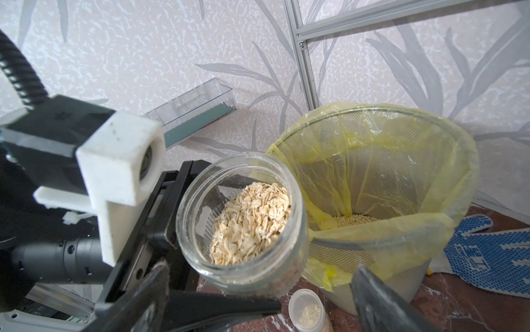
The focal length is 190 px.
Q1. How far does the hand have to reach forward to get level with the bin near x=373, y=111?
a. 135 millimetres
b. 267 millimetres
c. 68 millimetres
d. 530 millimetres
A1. b

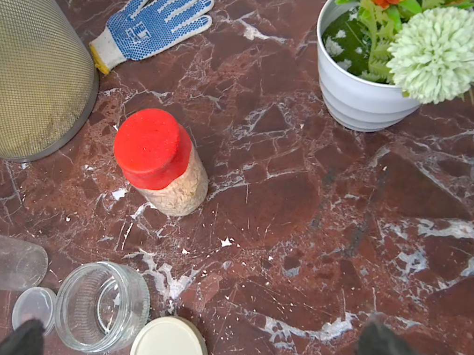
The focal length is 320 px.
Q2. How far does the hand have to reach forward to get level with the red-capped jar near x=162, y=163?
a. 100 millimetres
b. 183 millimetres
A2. b

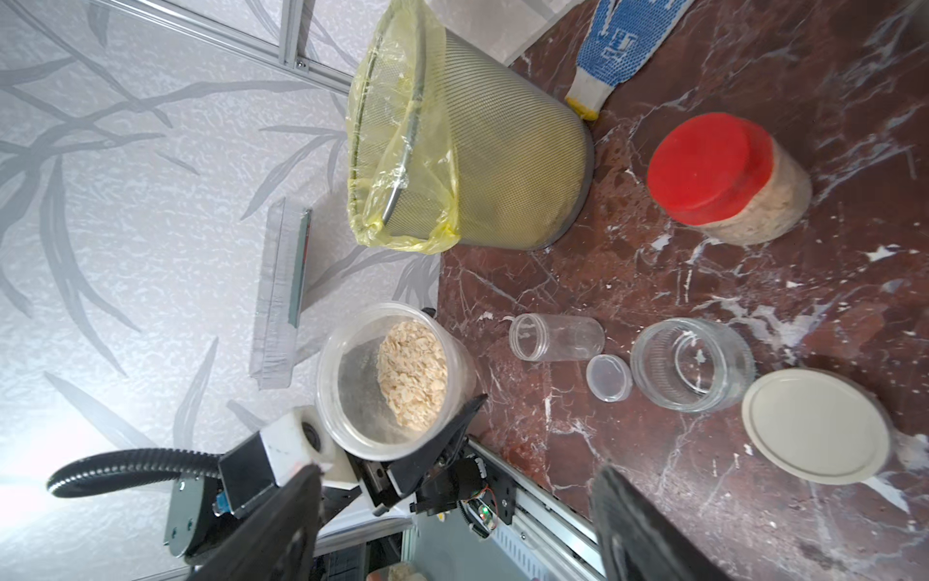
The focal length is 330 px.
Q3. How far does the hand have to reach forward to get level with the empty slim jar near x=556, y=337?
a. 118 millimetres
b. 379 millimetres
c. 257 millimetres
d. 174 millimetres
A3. c

